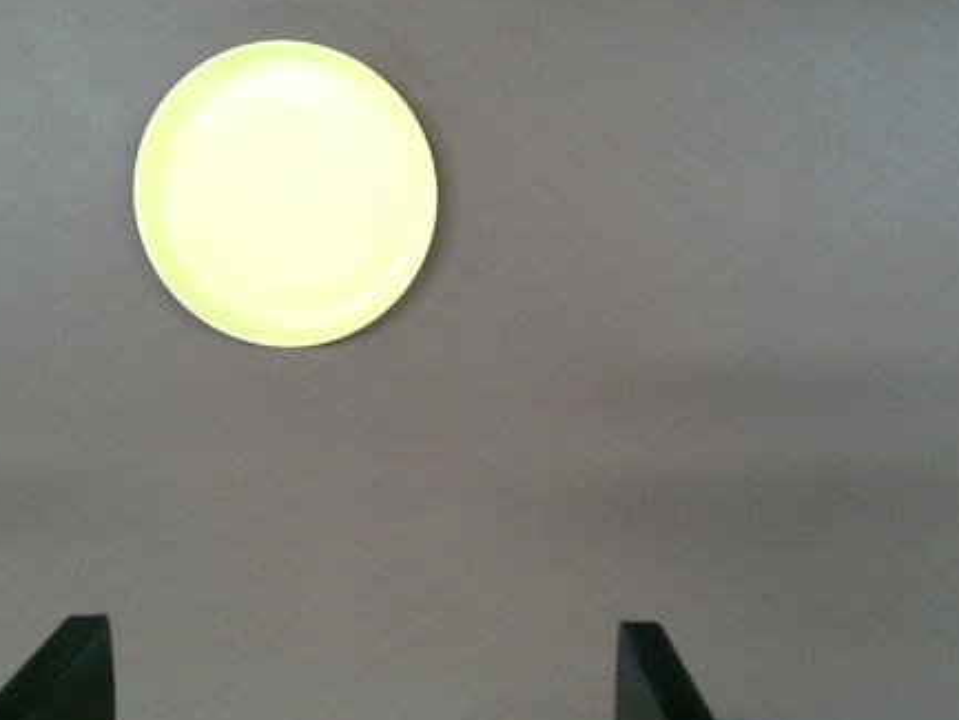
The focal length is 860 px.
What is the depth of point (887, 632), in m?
0.580
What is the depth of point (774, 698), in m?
0.587
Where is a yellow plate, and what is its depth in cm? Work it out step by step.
Position in the image: (286, 191)
Edges: (285, 40), (285, 346)
Span in the image = 346 - 40 = 306 px
True span ≈ 18.6 cm
Depth = focal length × true span / span in the image = 860 × 18.6 / 306 = 52.3 cm
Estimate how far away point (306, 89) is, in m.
0.524
